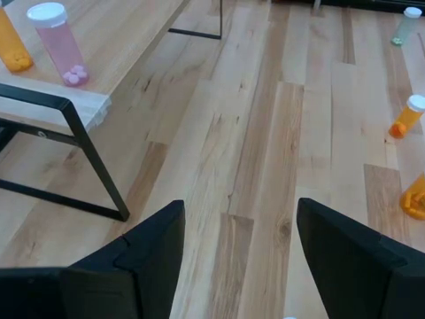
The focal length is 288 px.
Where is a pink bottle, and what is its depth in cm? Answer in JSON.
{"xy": [58, 42], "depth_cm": 22.2}
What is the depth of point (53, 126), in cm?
21.6
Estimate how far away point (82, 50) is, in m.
0.285
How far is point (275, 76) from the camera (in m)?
0.497
